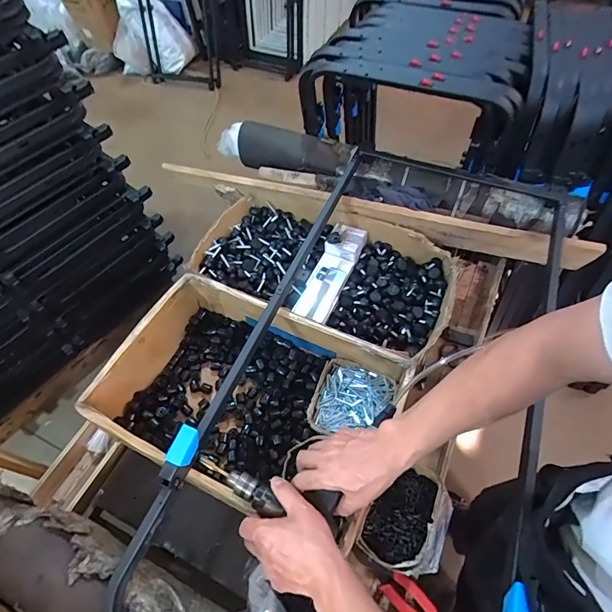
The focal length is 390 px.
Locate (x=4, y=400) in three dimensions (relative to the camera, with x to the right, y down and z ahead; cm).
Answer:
(-112.8, 35.3, 147.4)

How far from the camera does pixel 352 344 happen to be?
751mm

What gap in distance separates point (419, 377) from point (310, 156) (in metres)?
0.70

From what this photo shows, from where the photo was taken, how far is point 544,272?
1.24 metres

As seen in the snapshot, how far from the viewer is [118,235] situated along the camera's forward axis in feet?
4.84

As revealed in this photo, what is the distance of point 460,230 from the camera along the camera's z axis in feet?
3.01

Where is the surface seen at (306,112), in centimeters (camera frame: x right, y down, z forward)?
(0.2, -53.8, 109.7)

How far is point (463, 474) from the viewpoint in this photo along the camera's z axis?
126.4cm

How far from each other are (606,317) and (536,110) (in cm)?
63.5

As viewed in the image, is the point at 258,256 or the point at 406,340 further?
the point at 258,256

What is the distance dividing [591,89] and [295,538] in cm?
88.9

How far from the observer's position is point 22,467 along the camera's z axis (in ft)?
3.90

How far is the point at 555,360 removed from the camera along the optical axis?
431 millimetres

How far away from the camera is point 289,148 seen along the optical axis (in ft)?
3.57

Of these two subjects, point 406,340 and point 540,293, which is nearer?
point 406,340

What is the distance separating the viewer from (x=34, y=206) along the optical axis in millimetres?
1190

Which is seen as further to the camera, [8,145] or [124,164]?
[124,164]

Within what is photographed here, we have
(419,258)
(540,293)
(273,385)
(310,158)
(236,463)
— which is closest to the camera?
(236,463)

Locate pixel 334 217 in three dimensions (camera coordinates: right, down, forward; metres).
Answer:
(0.072, -0.228, 1.016)

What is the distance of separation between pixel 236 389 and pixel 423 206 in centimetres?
61.2

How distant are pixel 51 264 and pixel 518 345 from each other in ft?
4.74

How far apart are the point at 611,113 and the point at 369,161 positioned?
0.49 m

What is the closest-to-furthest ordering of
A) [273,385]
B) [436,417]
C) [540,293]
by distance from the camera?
[436,417] → [273,385] → [540,293]
